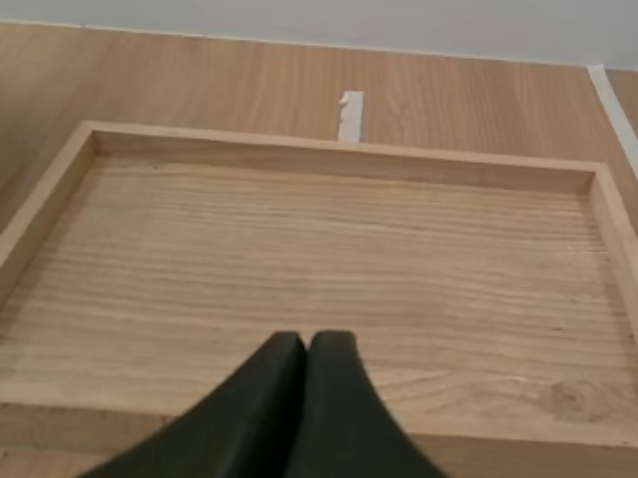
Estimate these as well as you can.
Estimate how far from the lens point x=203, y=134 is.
34.8 cm
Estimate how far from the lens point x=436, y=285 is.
29.6 cm
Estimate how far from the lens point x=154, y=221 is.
32.3 cm
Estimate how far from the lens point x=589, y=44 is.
45.4 cm
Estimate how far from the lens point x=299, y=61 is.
45.9 cm
